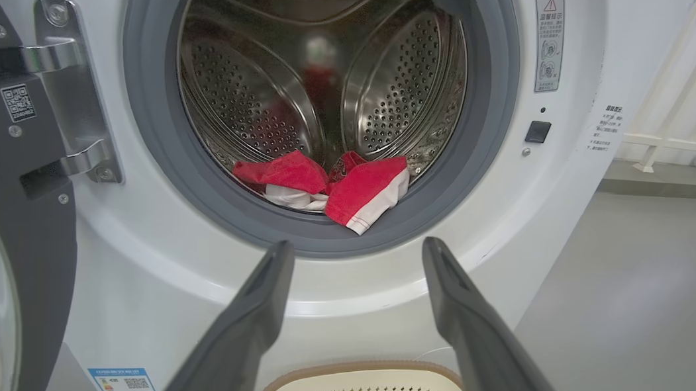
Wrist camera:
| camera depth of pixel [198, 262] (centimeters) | 36.7 |
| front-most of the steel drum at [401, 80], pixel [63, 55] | pixel [63, 55] |
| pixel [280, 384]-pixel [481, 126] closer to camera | pixel [481, 126] |
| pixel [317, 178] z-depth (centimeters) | 41.7 |
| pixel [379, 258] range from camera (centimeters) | 39.9 |
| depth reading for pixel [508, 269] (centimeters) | 40.6 |
